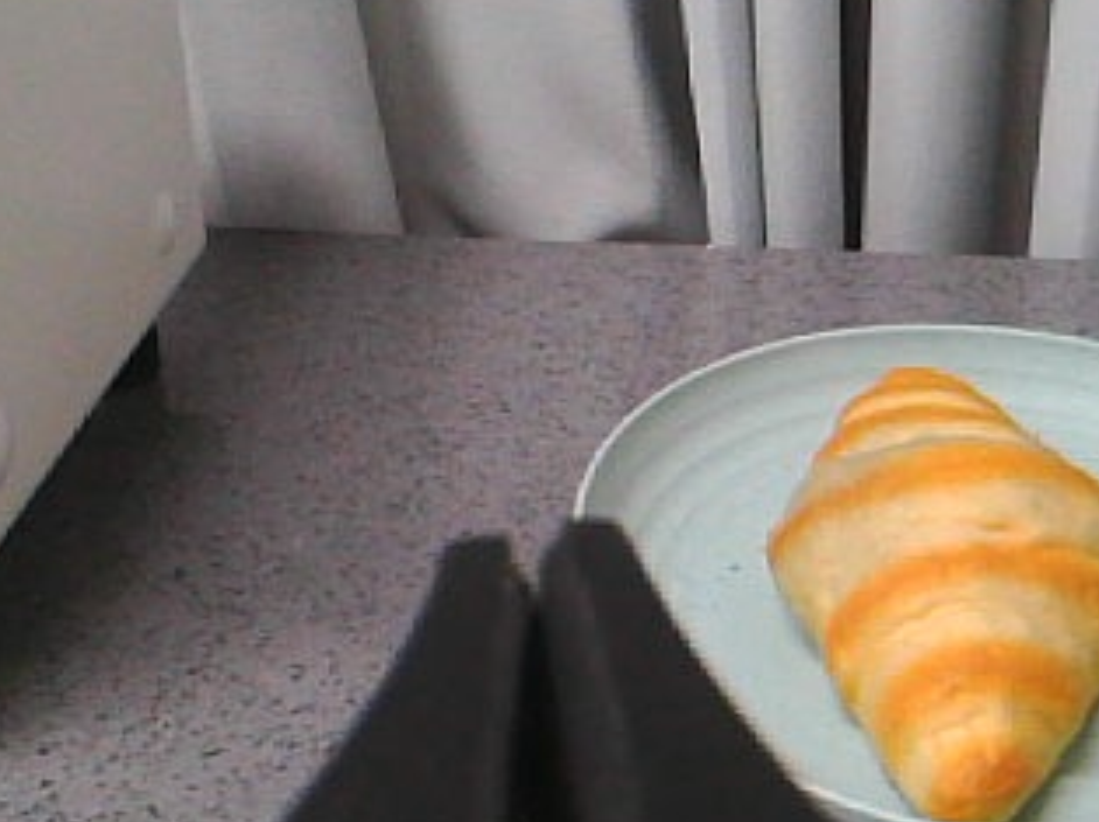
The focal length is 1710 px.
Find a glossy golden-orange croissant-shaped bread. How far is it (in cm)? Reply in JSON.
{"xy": [971, 578], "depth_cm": 36.5}
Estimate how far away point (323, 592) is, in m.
0.439
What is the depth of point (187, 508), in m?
0.476
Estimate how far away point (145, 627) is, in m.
0.429
